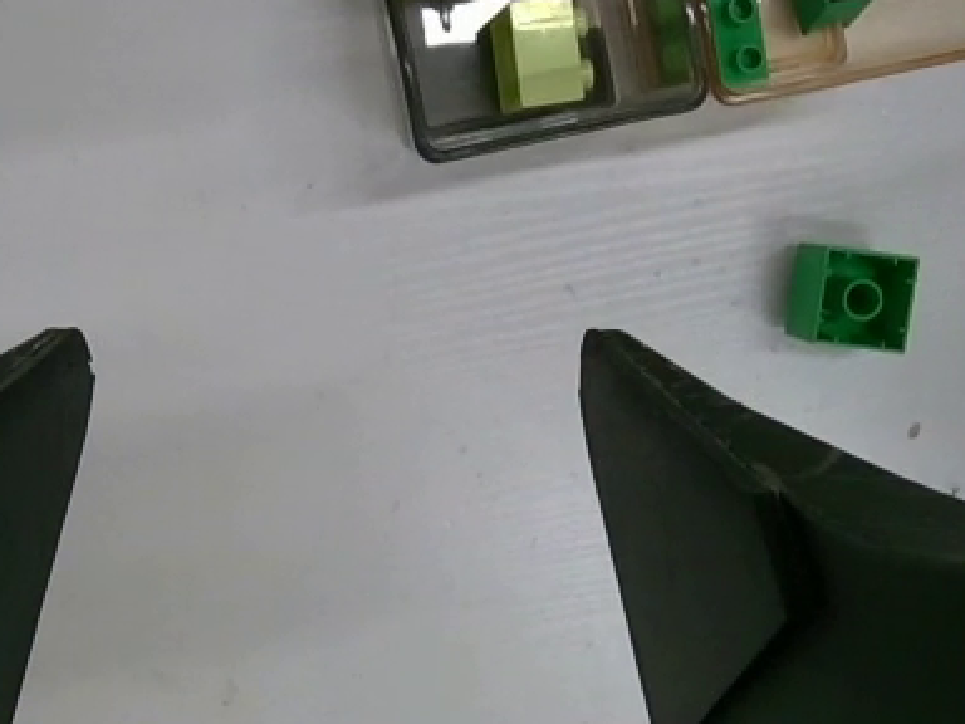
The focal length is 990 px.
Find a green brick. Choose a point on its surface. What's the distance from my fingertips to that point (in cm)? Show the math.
Where the fingertips would meet: pixel (327, 350), depth ≈ 14.9 cm
Green brick: pixel (848, 292), depth ≈ 32.0 cm
Forward = object depth − fingertip depth = 32.0 − 14.9 = 17.1 cm
Right of the fingertips ≈ 16.3 cm
Down from the fingertips ≈ 0.0 cm
Distance = √(forward² + right² + down²) = √(17.1² + 16.3² + 0.0²) = 23.6 cm
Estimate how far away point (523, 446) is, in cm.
33.0
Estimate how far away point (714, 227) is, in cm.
32.8
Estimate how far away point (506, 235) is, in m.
0.33
